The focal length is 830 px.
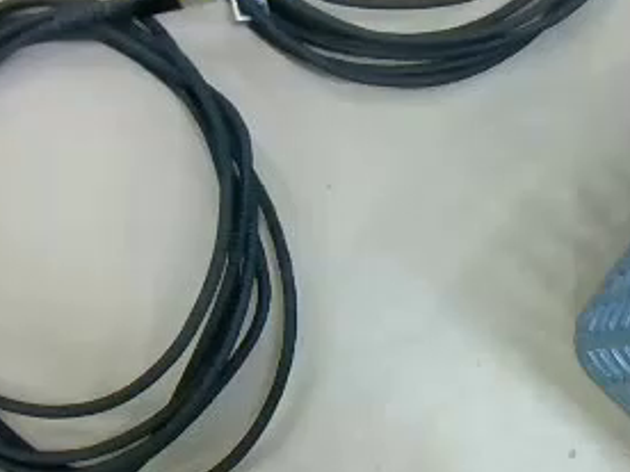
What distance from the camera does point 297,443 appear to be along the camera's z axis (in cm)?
27.5

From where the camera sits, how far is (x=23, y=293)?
0.917ft

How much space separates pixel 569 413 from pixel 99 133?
0.644 feet

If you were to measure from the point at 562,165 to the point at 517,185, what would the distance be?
20 millimetres

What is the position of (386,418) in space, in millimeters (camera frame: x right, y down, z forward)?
(24, 62, 277)

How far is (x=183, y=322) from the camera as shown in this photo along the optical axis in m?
0.279

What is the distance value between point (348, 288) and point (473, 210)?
0.053 metres

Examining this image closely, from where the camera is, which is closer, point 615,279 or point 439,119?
point 615,279

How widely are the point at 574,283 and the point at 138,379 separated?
0.156m

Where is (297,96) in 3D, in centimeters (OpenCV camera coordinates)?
(-0.7, -5.0, 29.5)

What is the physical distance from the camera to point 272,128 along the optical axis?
0.961ft

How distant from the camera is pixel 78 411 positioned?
26.0 centimetres

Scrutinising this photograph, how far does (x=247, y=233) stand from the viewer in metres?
0.266

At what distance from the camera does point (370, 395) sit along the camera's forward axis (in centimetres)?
27.9

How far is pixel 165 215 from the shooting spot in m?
0.286

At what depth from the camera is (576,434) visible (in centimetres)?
27.9

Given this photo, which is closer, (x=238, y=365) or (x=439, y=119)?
(x=238, y=365)

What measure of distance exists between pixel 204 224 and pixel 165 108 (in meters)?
0.045

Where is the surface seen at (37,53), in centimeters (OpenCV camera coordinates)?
(-10.5, -6.8, 29.4)
